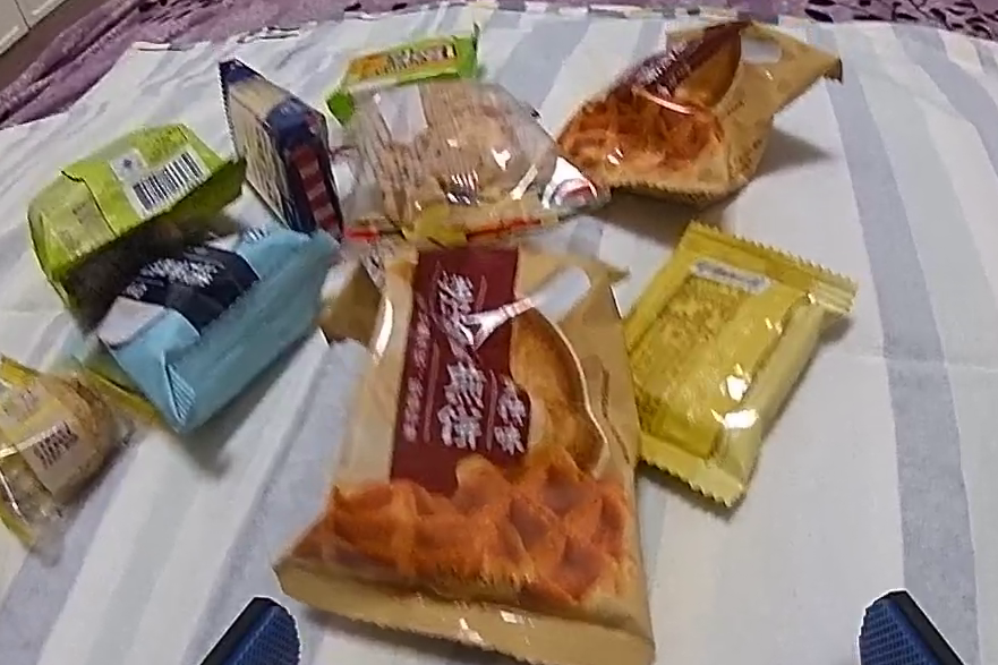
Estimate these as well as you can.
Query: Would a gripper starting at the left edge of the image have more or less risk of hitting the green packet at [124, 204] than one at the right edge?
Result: more
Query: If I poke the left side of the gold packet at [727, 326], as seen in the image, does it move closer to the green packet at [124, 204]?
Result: no
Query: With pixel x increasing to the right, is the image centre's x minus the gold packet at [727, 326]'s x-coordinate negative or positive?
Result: negative
